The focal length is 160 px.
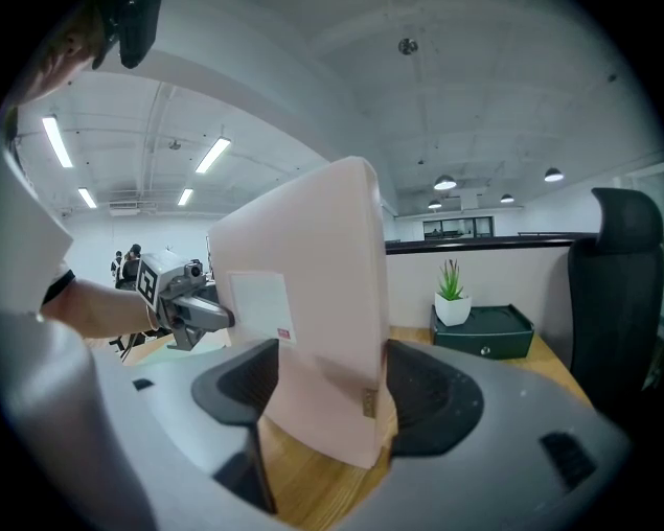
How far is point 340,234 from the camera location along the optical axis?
3.13 inches

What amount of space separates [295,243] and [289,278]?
0.077 ft

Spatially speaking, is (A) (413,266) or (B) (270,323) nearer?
(B) (270,323)

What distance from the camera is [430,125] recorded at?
2.29m

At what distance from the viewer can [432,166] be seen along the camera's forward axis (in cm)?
374.9

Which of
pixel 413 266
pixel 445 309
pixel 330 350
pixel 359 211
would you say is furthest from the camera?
pixel 413 266

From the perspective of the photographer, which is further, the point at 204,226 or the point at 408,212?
the point at 408,212

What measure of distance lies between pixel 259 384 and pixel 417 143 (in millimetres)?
4618

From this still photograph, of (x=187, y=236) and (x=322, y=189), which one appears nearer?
(x=322, y=189)

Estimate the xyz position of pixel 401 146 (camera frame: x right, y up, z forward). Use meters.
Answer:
(1.686, 2.875, 3.093)

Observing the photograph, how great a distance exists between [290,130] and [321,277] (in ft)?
5.64

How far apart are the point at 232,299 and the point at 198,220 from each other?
6173 millimetres

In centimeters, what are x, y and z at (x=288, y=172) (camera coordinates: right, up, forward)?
(-134.5, 282.9, 429.9)

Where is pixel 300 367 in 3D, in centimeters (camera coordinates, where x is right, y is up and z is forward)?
(-2.4, -7.8, 10.8)

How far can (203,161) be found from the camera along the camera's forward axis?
77.78 inches

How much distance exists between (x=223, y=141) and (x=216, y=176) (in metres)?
2.53

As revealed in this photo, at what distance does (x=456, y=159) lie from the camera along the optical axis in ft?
10.66

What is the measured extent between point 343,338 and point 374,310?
0.090ft

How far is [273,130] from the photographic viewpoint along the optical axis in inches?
98.58

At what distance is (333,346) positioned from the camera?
0.09 meters

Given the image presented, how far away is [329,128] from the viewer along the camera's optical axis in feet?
4.90

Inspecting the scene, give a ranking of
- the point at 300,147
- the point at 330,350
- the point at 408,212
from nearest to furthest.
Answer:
1. the point at 330,350
2. the point at 300,147
3. the point at 408,212

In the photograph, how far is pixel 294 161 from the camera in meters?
3.77
